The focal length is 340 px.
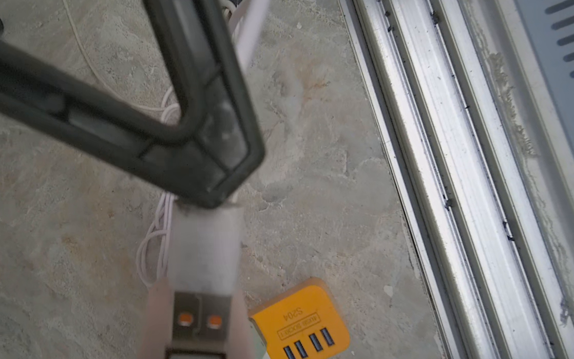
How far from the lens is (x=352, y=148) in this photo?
0.304 meters

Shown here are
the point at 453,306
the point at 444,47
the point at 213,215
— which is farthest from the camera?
the point at 444,47

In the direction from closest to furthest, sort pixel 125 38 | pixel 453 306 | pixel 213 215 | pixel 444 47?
1. pixel 213 215
2. pixel 453 306
3. pixel 444 47
4. pixel 125 38

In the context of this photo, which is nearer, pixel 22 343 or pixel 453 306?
pixel 453 306

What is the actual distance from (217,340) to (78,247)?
1.056 ft

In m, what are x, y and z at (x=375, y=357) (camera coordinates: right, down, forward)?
(0.065, 0.131, 0.290)

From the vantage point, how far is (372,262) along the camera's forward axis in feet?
0.969

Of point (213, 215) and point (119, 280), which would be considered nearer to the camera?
point (213, 215)

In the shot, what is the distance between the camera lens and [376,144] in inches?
11.92

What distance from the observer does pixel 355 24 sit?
313 millimetres

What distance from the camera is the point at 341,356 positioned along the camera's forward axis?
292 millimetres

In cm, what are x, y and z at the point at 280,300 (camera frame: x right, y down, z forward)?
(-0.7, 9.2, 28.0)

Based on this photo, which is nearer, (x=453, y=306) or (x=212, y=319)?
(x=212, y=319)

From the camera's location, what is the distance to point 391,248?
0.295m

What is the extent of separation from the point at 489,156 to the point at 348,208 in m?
0.101

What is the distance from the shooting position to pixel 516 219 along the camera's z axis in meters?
0.288

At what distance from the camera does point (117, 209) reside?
318 mm

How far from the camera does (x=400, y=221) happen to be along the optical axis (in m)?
0.296

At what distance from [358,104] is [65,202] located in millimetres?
300

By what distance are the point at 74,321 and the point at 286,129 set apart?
28.0 centimetres

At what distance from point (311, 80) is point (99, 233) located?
0.245 metres

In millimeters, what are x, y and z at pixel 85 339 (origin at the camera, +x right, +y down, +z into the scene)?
(-204, 154, 310)

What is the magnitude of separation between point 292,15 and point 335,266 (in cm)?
20.5
